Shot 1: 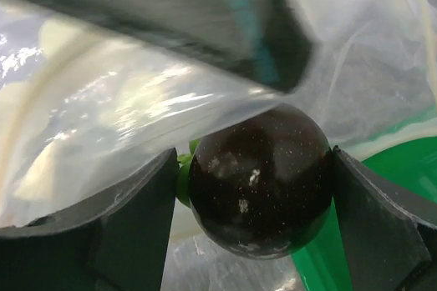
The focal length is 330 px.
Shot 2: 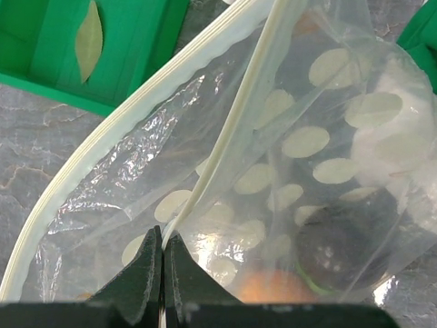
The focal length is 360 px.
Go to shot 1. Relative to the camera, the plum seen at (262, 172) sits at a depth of 5 in.
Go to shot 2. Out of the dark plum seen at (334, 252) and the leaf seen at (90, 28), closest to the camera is the dark plum.
